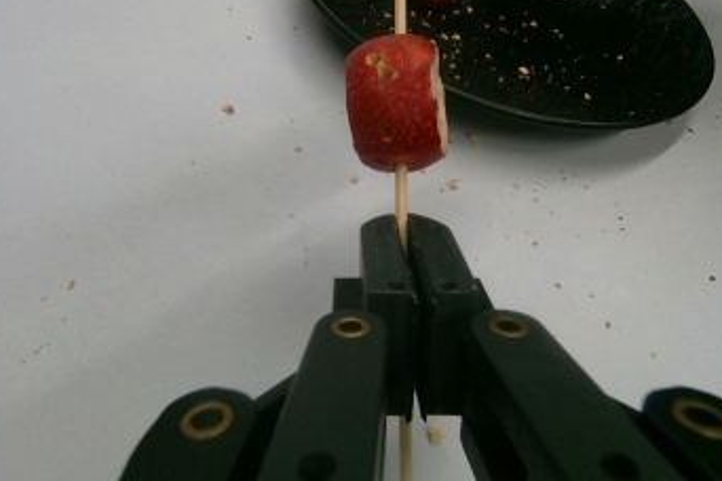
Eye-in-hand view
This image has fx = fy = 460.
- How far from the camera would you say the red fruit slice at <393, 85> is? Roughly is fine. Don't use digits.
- Three inches
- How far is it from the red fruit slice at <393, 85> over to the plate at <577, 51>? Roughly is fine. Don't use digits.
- Seven inches
